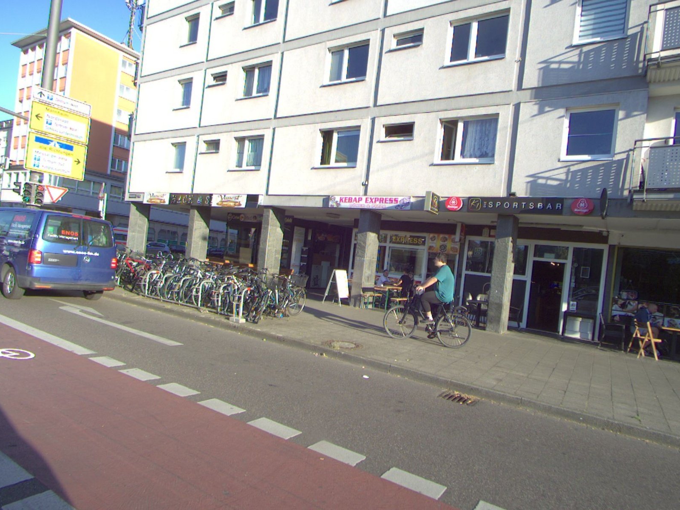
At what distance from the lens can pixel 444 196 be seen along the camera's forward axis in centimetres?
1204

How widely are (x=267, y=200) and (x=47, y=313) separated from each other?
8.88 metres

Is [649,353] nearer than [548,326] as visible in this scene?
Yes

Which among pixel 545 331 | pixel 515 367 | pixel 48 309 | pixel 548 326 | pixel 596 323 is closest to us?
pixel 515 367

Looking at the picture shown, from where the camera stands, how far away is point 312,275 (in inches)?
753

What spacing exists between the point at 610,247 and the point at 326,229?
37.6 ft

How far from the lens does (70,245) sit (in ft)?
37.3

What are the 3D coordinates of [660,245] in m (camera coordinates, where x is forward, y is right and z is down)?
(11.21, 8.77, -0.27)

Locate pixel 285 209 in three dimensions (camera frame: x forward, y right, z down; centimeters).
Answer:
(1627, -208, -169)

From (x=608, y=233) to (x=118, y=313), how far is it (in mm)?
12916

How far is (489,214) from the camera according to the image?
37.9 feet

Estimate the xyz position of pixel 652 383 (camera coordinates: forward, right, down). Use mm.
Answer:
(7153, 5503, 2185)

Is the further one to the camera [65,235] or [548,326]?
[548,326]

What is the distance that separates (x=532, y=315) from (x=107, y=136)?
50.9 metres

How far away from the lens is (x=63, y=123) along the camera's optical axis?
60.2 feet

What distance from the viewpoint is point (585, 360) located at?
8.62 metres

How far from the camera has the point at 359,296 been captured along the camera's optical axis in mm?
13597

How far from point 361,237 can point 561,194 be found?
19.4 ft

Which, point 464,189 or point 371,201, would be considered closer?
point 464,189

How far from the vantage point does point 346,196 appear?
13.9 meters

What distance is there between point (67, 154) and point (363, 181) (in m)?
13.5

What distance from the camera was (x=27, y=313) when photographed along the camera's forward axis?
7936 millimetres

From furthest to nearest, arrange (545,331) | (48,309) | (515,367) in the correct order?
1. (545,331)
2. (48,309)
3. (515,367)
